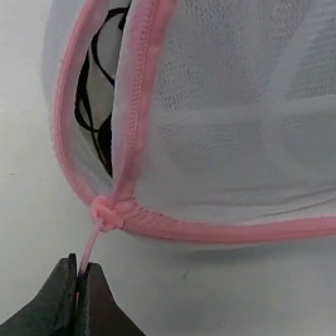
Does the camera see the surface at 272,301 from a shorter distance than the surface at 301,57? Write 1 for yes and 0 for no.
0

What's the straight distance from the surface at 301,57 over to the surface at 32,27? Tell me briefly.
As the crow flies, the surface at 301,57 to the surface at 32,27 is 17.8 cm.

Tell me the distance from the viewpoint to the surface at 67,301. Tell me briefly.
Measured from the camera, the surface at 67,301 is 10.4 cm away.

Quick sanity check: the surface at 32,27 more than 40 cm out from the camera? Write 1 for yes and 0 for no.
0

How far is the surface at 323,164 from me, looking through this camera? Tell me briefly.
The depth of the surface at 323,164 is 17.3 cm.

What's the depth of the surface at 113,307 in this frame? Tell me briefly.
The surface at 113,307 lies at roughly 10.3 cm from the camera.

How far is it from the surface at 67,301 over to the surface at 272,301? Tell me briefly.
The estimated distance from the surface at 272,301 to the surface at 67,301 is 23.4 cm.

